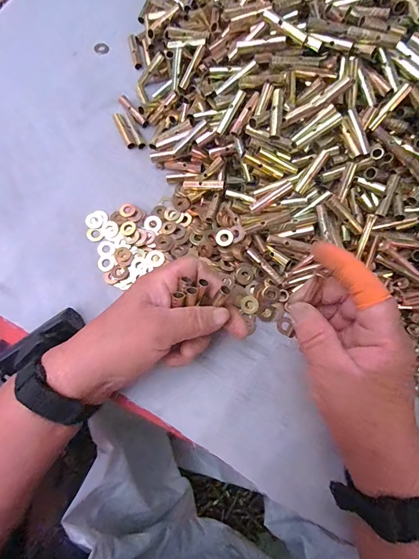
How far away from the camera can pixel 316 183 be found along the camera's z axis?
0.307 meters

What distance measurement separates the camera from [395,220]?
0.297 m

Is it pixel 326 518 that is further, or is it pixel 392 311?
pixel 326 518

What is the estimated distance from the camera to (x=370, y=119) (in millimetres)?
301

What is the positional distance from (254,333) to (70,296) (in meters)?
0.174

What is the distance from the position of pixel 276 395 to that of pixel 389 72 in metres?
0.306

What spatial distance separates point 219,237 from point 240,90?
0.135 meters

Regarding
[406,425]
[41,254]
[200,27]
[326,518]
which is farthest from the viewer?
[200,27]

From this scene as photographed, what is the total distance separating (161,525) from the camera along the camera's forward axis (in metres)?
0.419

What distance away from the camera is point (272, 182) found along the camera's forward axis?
12.30 inches

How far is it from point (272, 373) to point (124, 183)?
0.243 metres

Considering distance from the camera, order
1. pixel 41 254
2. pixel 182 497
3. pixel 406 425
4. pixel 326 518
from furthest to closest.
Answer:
pixel 182 497 > pixel 41 254 > pixel 326 518 > pixel 406 425

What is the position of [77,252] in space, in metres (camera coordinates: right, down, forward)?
(-0.128, -0.026, 0.323)

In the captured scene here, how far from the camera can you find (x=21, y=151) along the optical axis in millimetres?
342

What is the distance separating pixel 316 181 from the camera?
309 millimetres

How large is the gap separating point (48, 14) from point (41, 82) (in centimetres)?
11.8

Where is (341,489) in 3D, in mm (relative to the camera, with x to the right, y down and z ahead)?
(88, 139, 220)

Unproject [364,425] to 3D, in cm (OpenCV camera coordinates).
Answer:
(9.0, 8.5, 19.4)

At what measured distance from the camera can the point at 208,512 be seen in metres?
0.658

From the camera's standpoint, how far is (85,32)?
0.409 m

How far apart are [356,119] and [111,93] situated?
0.888ft

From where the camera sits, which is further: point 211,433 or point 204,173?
point 204,173
